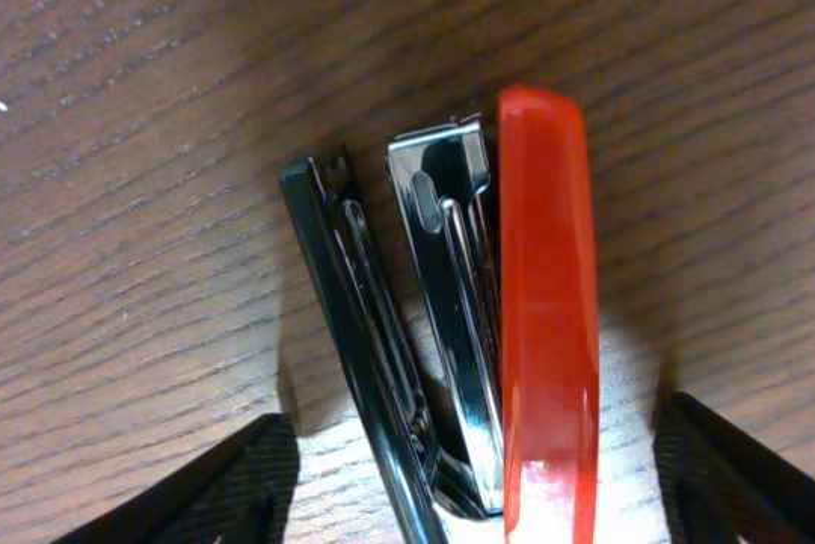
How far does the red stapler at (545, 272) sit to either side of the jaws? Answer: Best guess: 1.1 cm to the right.
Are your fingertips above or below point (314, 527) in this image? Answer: The fingertips appear above point (314, 527) in the image.
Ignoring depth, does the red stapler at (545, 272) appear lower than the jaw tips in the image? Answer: No.
